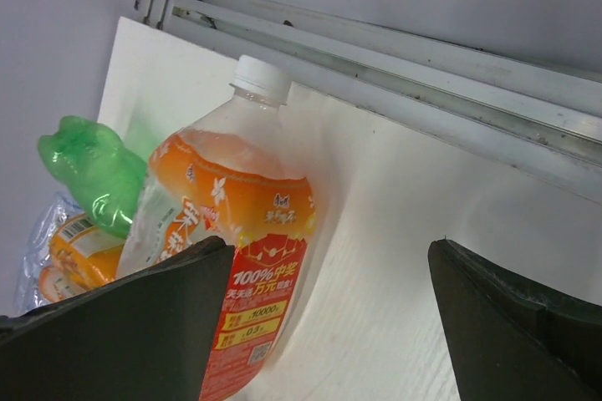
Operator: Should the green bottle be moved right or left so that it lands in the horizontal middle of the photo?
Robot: right
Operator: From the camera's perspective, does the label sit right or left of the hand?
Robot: left
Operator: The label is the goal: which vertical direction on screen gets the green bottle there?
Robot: down
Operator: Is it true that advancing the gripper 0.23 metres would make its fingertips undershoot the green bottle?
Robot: No.
